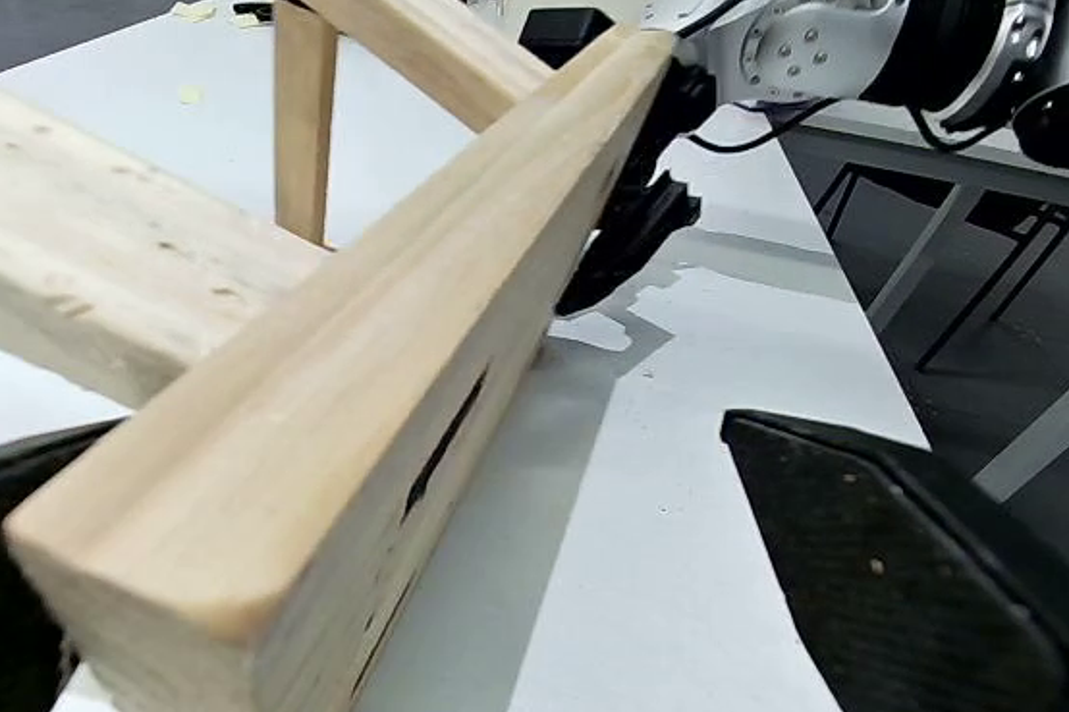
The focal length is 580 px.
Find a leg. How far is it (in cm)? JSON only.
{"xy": [303, 35], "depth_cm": 22.1}
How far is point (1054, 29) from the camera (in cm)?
26.8
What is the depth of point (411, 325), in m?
0.088
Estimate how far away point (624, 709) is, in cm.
17.8
